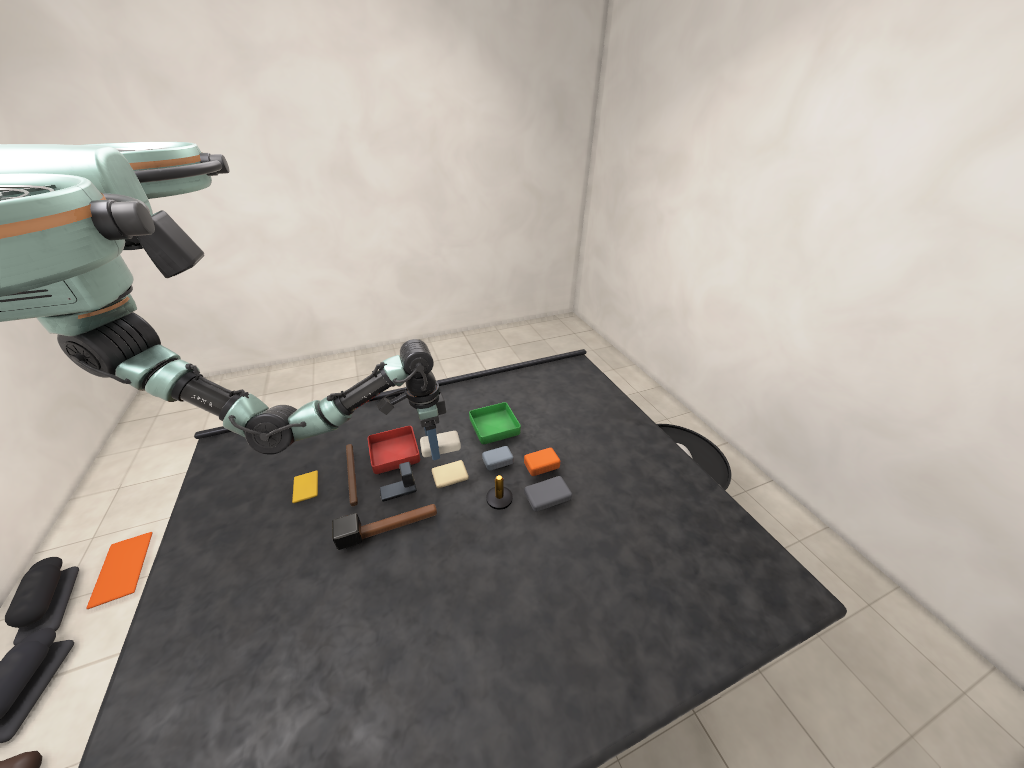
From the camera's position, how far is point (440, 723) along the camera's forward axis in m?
0.624

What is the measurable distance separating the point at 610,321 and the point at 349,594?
2.750 metres

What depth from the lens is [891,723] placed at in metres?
1.227

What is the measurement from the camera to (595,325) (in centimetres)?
332.1

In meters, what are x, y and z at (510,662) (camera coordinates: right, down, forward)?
(-0.003, 0.512, 0.694)

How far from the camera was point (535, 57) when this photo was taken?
2.396m

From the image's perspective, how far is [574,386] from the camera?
1.376 meters

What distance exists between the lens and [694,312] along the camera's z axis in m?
2.273

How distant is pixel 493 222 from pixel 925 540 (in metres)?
2.903

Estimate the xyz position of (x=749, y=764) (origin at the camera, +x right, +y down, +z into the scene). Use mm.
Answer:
(722, 1156, 1147)

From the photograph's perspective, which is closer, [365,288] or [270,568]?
[270,568]

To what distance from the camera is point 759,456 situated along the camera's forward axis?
206.9cm

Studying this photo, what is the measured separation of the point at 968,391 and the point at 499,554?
165.6 centimetres

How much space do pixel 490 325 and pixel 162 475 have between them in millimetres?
2385

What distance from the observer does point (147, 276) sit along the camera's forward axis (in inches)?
89.77

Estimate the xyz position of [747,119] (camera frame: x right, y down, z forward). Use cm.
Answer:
(108.9, -122.3, 174.6)

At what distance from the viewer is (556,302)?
3.511 m

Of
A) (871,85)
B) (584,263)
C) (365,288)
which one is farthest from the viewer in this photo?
(584,263)

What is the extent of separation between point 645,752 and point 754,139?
95.95 inches

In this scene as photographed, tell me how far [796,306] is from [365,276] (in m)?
2.614

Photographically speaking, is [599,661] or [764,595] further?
[764,595]

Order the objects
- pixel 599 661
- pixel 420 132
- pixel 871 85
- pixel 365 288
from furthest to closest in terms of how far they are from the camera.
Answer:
pixel 365 288 → pixel 420 132 → pixel 871 85 → pixel 599 661

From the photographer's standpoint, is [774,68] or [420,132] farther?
[420,132]
